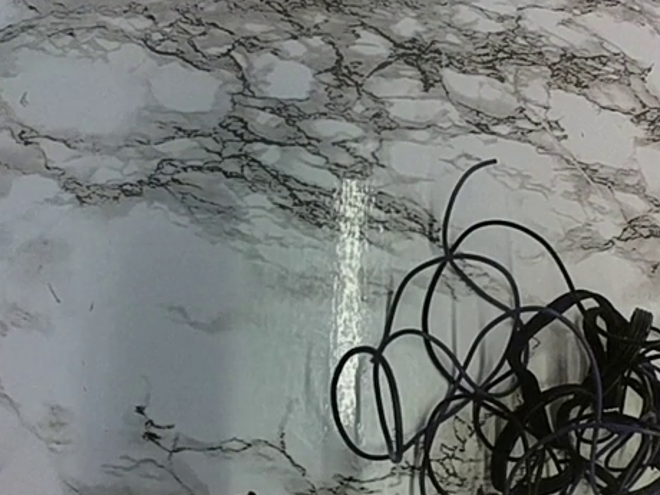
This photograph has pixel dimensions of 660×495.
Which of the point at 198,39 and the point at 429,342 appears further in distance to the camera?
the point at 198,39

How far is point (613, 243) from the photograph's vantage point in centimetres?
20.4

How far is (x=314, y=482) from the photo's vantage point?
0.16 metres

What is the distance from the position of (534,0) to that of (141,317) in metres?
0.26

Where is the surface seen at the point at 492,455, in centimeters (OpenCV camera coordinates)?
(6.2, 7.9, 16.6)

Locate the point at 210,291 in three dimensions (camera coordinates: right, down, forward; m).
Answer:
(-0.044, 0.016, 0.175)

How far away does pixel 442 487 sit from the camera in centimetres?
16.5

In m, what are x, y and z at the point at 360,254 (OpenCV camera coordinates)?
(0.012, 0.003, 0.186)

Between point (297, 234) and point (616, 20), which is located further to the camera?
point (616, 20)

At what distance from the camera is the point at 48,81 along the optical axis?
0.622 feet

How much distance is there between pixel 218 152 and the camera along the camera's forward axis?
0.623ft

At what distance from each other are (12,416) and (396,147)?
19.1cm

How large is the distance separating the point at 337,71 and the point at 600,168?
13.7cm

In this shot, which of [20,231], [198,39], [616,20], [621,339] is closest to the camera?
[621,339]

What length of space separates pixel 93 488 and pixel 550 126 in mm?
254

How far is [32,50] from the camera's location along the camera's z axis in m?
0.19

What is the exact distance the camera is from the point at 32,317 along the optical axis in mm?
163

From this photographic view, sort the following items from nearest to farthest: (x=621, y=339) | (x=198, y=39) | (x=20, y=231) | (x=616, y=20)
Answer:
(x=621, y=339)
(x=20, y=231)
(x=198, y=39)
(x=616, y=20)

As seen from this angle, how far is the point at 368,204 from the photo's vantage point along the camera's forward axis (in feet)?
0.63

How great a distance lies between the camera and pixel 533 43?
9.07 inches

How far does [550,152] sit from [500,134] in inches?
1.08

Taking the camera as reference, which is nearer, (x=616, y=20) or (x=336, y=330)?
(x=336, y=330)

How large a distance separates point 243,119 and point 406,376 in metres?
0.12
